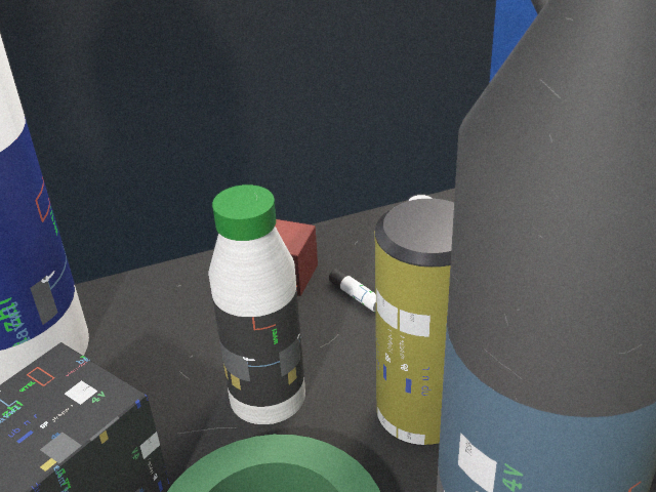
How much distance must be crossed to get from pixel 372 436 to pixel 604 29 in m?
0.300

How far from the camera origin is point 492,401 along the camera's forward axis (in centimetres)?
28.0

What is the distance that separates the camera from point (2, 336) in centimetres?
46.7

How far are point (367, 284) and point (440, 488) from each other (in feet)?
0.757

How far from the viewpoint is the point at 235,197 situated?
0.409 meters

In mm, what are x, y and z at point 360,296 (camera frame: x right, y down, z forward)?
(21, 34, 544)

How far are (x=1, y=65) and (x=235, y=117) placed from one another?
501mm

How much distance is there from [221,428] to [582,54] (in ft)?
1.061

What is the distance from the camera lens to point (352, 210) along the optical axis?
3.413 feet

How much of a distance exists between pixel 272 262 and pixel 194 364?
5.15 inches

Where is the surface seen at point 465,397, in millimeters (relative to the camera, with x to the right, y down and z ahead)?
(50, 54, 293)

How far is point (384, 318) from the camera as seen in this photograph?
16.06 inches

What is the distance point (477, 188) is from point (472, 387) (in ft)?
0.264

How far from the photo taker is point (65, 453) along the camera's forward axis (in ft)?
1.192

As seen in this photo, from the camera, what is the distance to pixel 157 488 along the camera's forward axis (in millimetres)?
422

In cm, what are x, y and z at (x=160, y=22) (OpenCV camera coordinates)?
(-16.5, -22.1, 81.9)

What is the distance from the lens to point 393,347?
1.356 feet

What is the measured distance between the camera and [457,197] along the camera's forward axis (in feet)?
0.862
